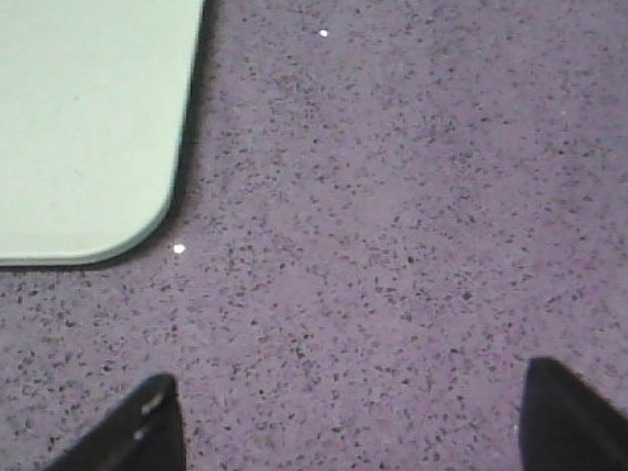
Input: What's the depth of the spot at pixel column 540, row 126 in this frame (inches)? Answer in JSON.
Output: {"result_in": 13.1}
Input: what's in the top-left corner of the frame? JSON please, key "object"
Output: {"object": "flat white tray or board with a rounded corner"}
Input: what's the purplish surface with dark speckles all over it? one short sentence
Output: It's a speckled, granite-look tabletop or counter.
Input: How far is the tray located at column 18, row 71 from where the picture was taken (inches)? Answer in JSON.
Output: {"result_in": 14.5}
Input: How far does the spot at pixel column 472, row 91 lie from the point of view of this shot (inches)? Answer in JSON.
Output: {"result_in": 13.7}
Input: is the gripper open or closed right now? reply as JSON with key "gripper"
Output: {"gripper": "open"}
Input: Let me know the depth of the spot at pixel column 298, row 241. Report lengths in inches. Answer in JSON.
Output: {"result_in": 12.0}
